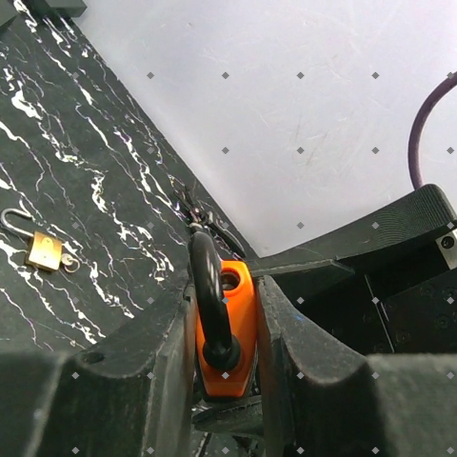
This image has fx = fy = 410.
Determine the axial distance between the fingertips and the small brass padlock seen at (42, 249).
17.2 centimetres
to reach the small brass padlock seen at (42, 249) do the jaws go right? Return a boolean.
false
